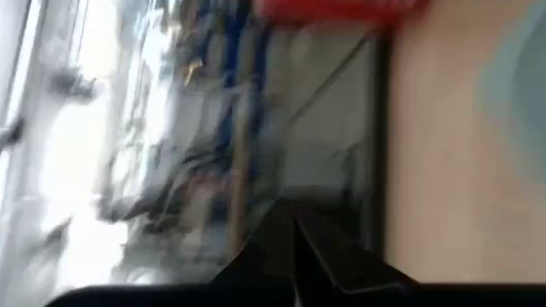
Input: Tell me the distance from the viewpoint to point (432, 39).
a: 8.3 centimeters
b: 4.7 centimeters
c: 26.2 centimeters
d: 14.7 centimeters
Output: c: 26.2 centimeters
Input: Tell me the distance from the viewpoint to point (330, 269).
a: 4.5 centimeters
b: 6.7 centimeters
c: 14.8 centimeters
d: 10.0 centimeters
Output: b: 6.7 centimeters
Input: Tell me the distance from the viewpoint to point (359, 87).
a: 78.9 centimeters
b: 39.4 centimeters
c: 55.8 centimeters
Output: b: 39.4 centimeters
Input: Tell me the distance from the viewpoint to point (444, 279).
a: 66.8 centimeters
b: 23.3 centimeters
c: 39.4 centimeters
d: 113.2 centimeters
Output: b: 23.3 centimeters
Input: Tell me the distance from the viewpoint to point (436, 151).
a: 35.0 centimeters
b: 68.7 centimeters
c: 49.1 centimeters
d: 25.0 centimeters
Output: d: 25.0 centimeters
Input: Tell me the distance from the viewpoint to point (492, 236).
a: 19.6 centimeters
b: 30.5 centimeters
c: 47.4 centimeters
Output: a: 19.6 centimeters
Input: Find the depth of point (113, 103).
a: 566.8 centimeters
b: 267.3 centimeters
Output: b: 267.3 centimeters
